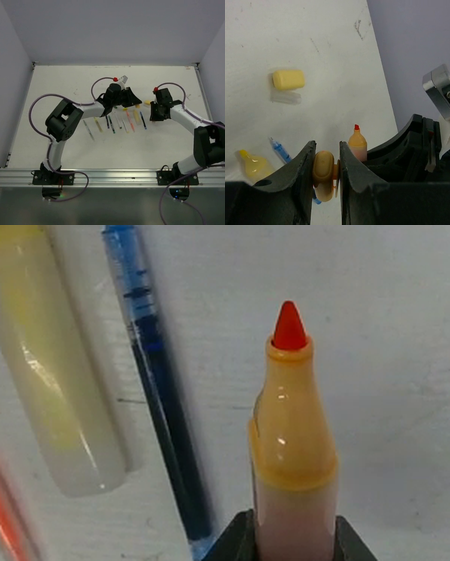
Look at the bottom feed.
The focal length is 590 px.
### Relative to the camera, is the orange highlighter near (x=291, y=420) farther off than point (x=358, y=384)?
No

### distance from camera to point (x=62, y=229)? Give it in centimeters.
17.5 cm

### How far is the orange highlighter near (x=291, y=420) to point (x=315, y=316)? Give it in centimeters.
8.2 cm

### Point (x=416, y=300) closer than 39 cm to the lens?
Yes

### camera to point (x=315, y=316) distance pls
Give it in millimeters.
166 mm

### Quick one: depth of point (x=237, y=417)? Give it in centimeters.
18.2 cm

